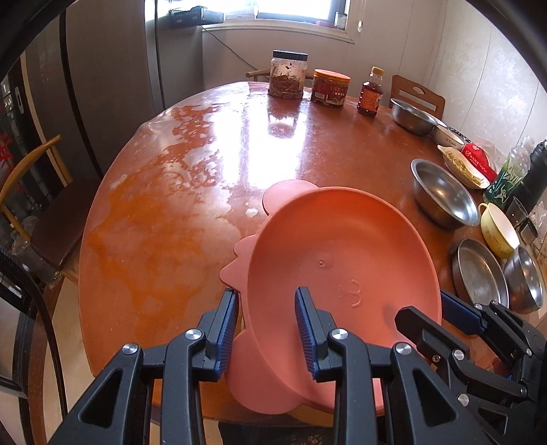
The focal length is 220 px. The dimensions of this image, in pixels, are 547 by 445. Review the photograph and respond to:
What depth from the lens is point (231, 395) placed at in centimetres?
11.5

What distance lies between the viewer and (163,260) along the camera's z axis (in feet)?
0.59

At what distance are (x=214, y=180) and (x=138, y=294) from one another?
0.16m

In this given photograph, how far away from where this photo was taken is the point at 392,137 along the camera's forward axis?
0.45 m

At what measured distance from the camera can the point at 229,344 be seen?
86 mm

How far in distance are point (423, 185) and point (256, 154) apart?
24.4 cm

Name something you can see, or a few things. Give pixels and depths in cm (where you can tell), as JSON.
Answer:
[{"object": "yellow cup", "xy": [497, 231]}, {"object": "round brown table", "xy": [165, 220], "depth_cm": 21.2}, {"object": "chair", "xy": [63, 223]}, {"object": "bottle", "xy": [371, 94], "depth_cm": 47.0}, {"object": "salmon-pink plate", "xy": [341, 245], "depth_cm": 16.0}]

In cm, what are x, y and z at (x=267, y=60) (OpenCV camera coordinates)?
(-2.9, -101.9, 106.9)

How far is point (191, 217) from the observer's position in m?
0.22

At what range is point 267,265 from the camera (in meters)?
0.13

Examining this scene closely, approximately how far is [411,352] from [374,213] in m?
0.12

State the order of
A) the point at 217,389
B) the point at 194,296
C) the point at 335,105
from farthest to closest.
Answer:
the point at 335,105
the point at 194,296
the point at 217,389

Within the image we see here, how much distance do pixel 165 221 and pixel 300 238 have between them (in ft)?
0.48

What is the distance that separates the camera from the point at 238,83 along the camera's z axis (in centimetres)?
62.4

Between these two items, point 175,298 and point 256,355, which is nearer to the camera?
point 256,355

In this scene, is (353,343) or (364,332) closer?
(353,343)

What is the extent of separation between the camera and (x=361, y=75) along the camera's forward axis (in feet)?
3.60

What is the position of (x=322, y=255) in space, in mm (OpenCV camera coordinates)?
(36, 24, 155)
